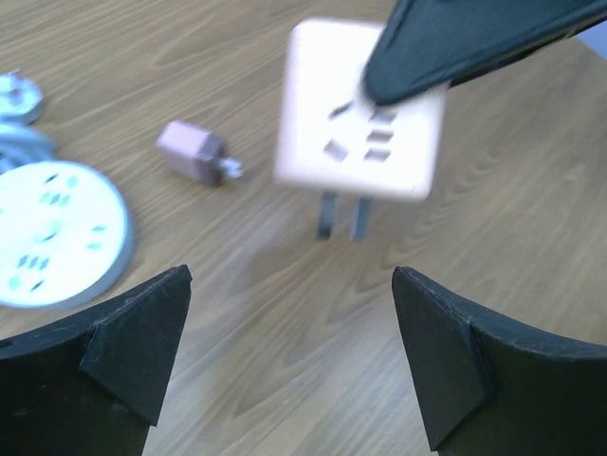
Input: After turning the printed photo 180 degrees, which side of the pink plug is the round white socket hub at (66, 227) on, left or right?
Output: Right.
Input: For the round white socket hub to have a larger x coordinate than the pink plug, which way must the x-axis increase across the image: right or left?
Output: Left.
